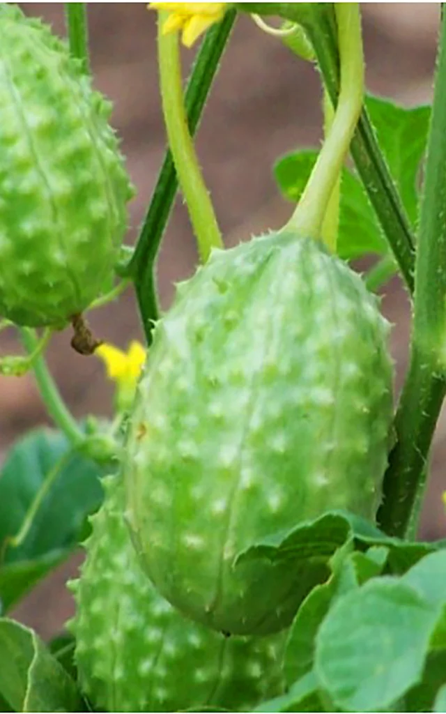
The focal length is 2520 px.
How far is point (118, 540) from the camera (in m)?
0.362
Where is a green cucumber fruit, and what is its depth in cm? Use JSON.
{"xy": [255, 424], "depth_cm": 32.4}
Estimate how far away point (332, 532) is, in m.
0.318
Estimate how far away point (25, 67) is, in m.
0.368
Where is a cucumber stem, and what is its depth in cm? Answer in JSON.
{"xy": [185, 145], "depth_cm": 37.2}
